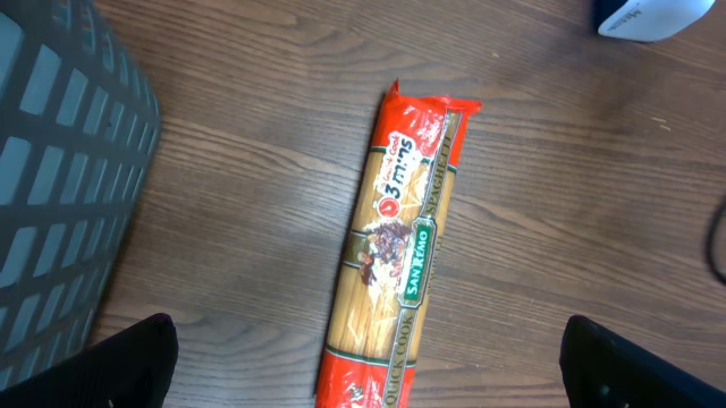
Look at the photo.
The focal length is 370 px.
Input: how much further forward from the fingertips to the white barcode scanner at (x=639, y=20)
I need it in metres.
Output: 0.343 m
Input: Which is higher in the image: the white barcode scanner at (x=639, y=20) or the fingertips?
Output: the white barcode scanner at (x=639, y=20)
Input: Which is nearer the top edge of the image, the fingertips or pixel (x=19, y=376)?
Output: the fingertips
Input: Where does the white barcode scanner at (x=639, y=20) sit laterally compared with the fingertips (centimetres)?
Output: right by 27.8 cm
